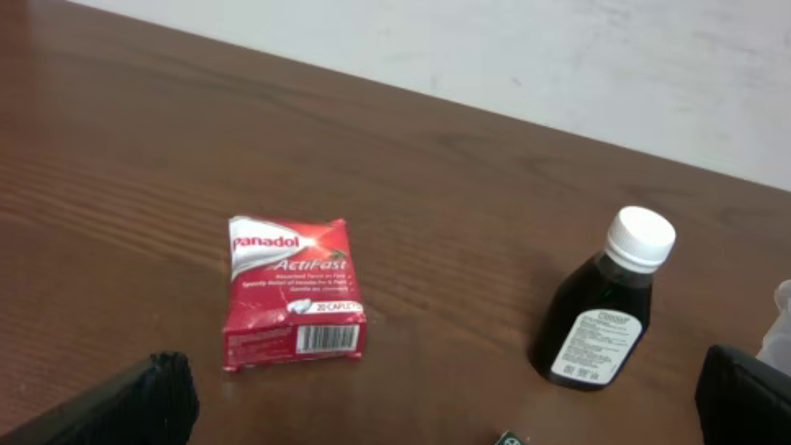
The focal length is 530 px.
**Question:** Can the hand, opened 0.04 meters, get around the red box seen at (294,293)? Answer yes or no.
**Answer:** No.

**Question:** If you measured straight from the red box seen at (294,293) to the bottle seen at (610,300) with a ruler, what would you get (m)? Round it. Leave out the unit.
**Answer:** 0.16

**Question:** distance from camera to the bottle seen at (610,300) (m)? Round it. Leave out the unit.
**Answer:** 0.27

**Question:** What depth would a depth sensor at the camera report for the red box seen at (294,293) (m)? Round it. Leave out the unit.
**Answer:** 0.27

